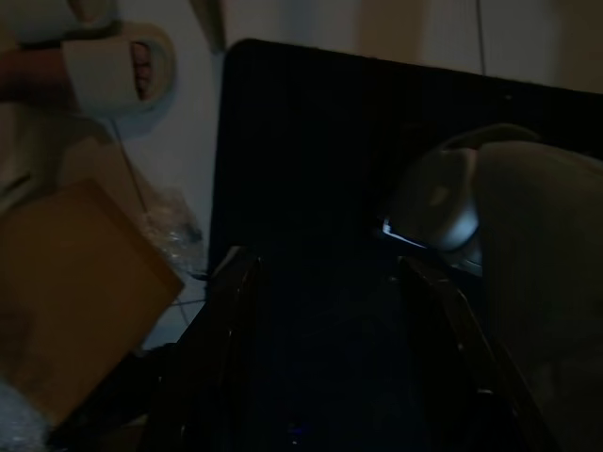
Given point (28, 355) and point (421, 13), return the one closer to the camera.
1: point (28, 355) 2: point (421, 13)
1
How do point (211, 242) and point (113, 417) compare, which is closer to the camera?
1: point (211, 242) 2: point (113, 417)
2
Compute the norm of the vector from point (98, 35) to point (60, 70).
1: 20.0 centimetres 2: 9.1 centimetres 3: 4.2 centimetres
2
What's the length of the vector from point (113, 417) to point (211, 242)?
1: 35.0 centimetres 2: 21.6 centimetres
1
Estimate the real-world distance between point (28, 355) and point (86, 53).
1: 18.0 centimetres 2: 46.2 centimetres 3: 28.8 centimetres 4: 74.1 centimetres
2
